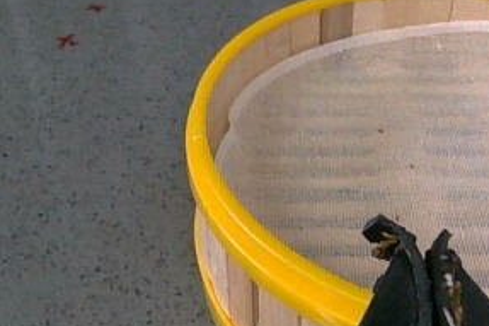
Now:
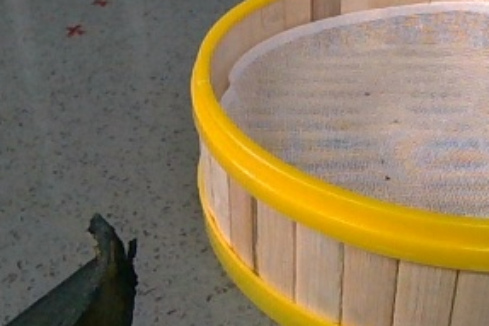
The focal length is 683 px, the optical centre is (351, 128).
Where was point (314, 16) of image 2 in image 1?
[323, 38]
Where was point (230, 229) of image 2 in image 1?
[229, 302]
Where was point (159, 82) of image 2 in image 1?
[155, 104]
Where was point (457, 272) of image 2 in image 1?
out of view
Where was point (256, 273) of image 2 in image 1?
out of view
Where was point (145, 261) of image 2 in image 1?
out of view
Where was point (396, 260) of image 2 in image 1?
out of view
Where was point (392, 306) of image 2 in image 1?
out of view
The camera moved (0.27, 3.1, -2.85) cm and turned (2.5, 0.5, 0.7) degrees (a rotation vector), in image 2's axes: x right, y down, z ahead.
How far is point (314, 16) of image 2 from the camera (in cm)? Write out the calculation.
In image 1: (323, 38)
Lens distortion: small
With the camera's turn undone = (323, 38) rotated by (-2.5, -0.5, -0.7) degrees = (316, 69)
Shift in y = 69 - 16 = 53 px
Pixels from centre = 69 - 128 = -59 px
Depth = (focal length × move down - pixels from centre × move ahead) / shift = (683 × 3.1 - (-59) × (-2.85)) / 53 = (2117.3 - 168.15) / 53 = 1949.15 / 53 = 36.8 cm
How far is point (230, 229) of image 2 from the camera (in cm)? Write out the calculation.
In image 1: (229, 302)
Lens distortion: small
With the camera's turn undone = (229, 302) rotated by (-2.5, -0.5, -0.7) degrees = (224, 336)
Shift in y = 336 - 229 = 107 px
Pixels from centre = 336 - 128 = 208 px
Depth = (focal length × move down - pixels from centre × move ahead) / shift = (683 × 3.1 - 208 × (-2.85)) / 107 = (2117.3 - (-592.8)) / 107 = 2710.1 / 107 = 25.3 cm
